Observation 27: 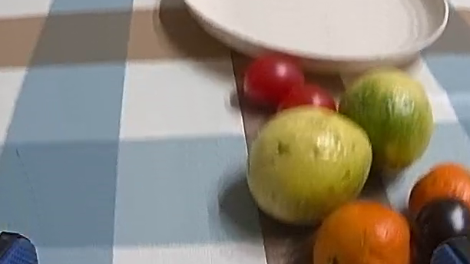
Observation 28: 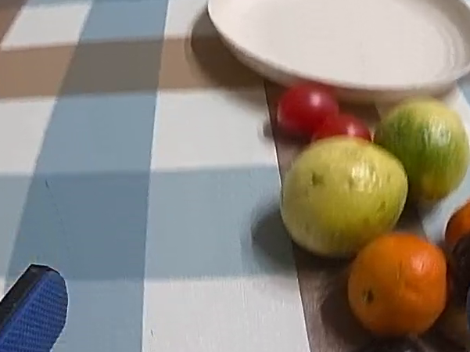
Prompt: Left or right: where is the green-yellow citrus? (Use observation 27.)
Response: right

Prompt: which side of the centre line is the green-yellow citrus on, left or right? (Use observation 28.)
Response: right

